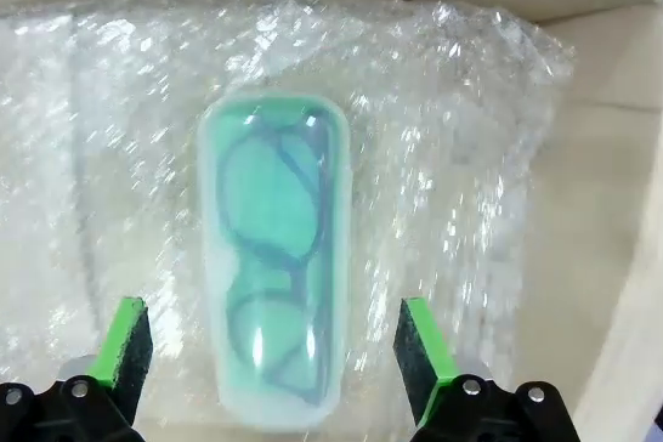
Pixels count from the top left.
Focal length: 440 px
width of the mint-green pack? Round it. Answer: 6 centimetres
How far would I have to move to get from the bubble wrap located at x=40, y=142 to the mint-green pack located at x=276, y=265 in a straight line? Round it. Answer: 13 centimetres
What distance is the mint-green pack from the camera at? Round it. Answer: 19 centimetres
